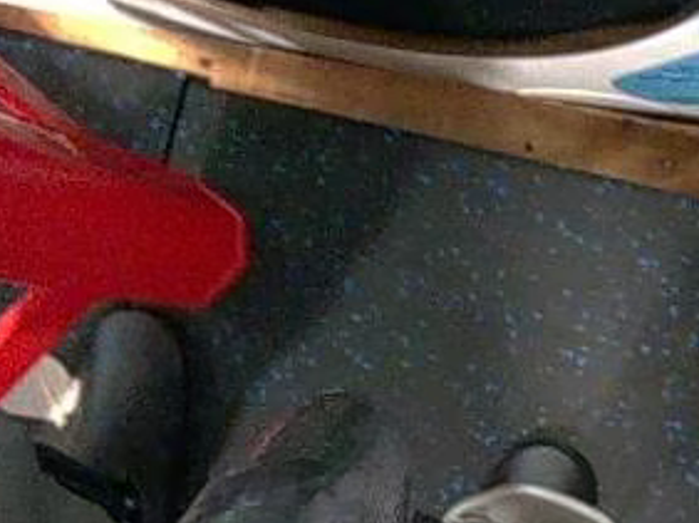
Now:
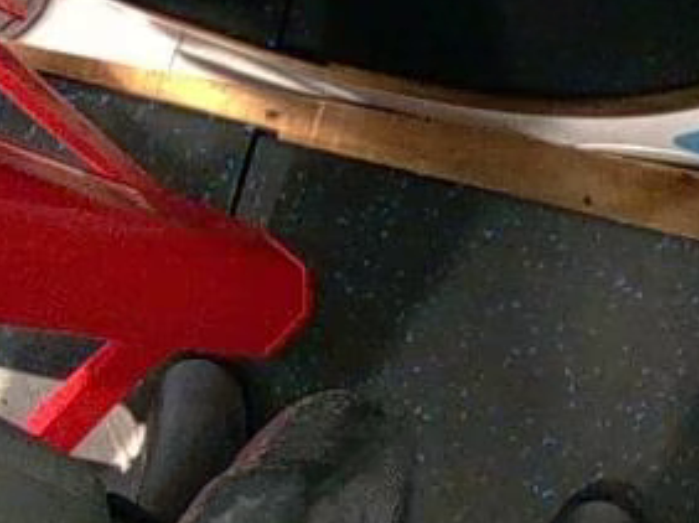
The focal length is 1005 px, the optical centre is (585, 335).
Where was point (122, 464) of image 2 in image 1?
[57, 419]
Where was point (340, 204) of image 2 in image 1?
[276, 151]
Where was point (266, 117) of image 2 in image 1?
[198, 65]
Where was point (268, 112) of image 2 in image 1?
[201, 60]
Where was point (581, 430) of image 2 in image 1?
[523, 375]
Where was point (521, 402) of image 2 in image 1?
[463, 349]
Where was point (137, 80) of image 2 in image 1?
[63, 27]
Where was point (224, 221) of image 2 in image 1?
[156, 170]
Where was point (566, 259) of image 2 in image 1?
[506, 204]
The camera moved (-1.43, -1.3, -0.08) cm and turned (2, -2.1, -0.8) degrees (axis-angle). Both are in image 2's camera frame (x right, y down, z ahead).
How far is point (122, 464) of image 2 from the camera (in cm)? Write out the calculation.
Same point in image 1: (57, 419)
Lens distortion: small
Without the rotation = (57, 419) rotated by (-2, 2.1, 0.8) degrees = (100, 446)
Shift in x = 100 - 122 = -22 px
Pixels from centre = 100 - 585 = -485 px
Depth = (focal length * move right - pixels from centre * move ahead) / shift = (1005 * (-1.43) - (-485) * (-0.08)) / (-22) = (-1437.15 - 38.8) / (-22) = -1475.95 / (-22) = 67.1 cm
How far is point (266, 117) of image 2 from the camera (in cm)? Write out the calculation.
Same point in image 1: (198, 65)
Lens distortion: small
Without the rotation = (198, 65) rotated by (-2, 2.1, 0.8) degrees = (246, 101)
Shift in x = 246 - 266 = -20 px
Pixels from centre = 246 - 585 = -339 px
Depth = (focal length * move right - pixels from centre * move ahead) / shift = (1005 * (-1.43) - (-339) * (-0.08)) / (-20) = (-1437.15 - 27.12) / (-20) = -1464.27 / (-20) = 73.2 cm
